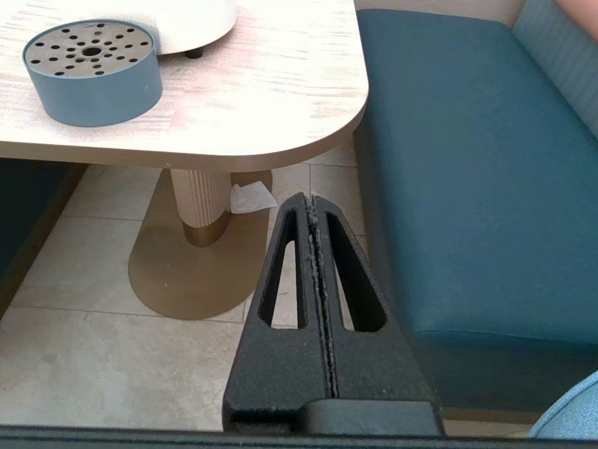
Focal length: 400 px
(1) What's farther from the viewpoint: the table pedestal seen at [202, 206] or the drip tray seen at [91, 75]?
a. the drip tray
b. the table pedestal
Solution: b.
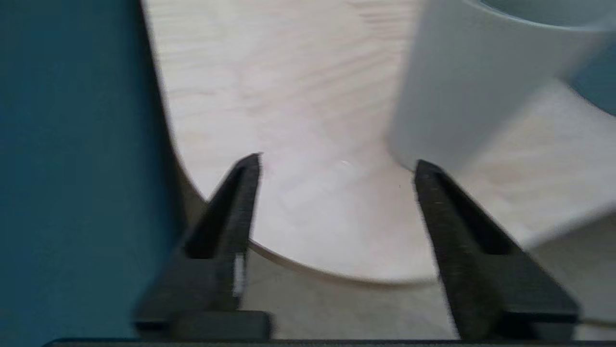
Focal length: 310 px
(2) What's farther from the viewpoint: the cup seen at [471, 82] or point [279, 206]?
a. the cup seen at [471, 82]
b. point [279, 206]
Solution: b.
